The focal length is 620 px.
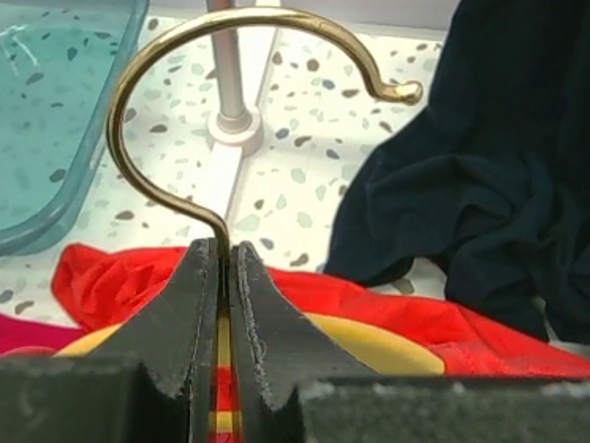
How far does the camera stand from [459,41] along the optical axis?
55.7 cm

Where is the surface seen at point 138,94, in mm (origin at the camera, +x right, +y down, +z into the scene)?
(-175, -142, 673)

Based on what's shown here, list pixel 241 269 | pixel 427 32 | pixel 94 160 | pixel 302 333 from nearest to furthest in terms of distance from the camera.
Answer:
1. pixel 302 333
2. pixel 241 269
3. pixel 94 160
4. pixel 427 32

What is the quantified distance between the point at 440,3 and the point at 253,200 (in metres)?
0.32

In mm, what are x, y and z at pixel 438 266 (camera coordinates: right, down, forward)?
(124, 38, 562)

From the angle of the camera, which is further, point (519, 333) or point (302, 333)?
point (519, 333)

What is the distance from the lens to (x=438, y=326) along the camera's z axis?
0.50 m

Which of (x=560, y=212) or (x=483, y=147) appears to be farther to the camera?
(x=483, y=147)

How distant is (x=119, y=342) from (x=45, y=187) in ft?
1.91

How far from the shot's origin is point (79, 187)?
1.734ft

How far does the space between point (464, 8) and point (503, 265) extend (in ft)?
0.72

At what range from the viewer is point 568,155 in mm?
521

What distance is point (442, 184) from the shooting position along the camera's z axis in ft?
1.74

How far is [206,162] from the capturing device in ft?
2.07

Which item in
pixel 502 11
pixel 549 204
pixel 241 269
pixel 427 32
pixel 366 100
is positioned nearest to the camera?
pixel 241 269

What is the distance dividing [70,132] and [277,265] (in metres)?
0.27

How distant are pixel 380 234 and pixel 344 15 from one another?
12.88 inches

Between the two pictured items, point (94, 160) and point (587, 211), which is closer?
point (587, 211)

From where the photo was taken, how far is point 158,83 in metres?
0.68

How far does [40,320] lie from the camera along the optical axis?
55.0cm

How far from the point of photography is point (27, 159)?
633mm

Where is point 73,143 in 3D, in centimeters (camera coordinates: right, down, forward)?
(-23.7, -8.3, 64.2)

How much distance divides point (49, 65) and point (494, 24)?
48.4cm
